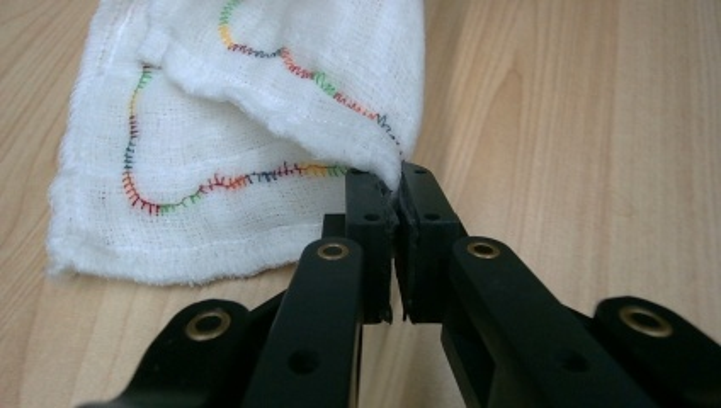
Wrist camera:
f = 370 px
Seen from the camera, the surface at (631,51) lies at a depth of 15.2 cm.
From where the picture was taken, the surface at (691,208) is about 12.4 cm away.
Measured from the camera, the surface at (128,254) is 12.1 cm away.
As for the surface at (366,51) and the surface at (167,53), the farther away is the surface at (167,53).
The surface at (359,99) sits 10.3 cm from the camera.
